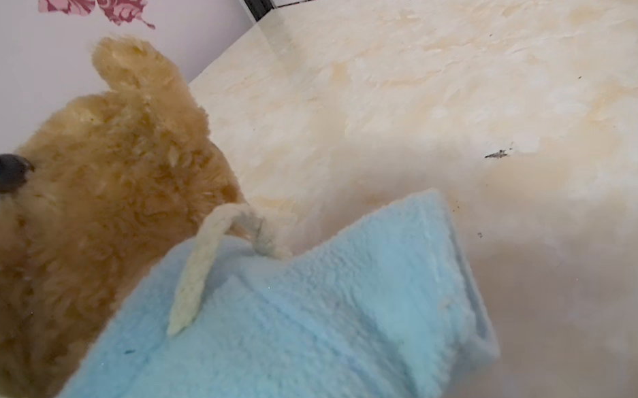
If I'm looking through this camera, how far away is pixel (541,102)?

280 mm

If I'm looking through this camera, how far away is pixel (22,53)?

632 mm

If I'm looking through this camera, how far away is pixel (515,247)?

219 mm

If I'm looking through this camera, how far away is pixel (610,190)?

211 mm

If I'm looking through this camera, how far away is pixel (553,388)?

169 mm

If I'm looking through this camera, how far away is pixel (18,35)?

627 mm

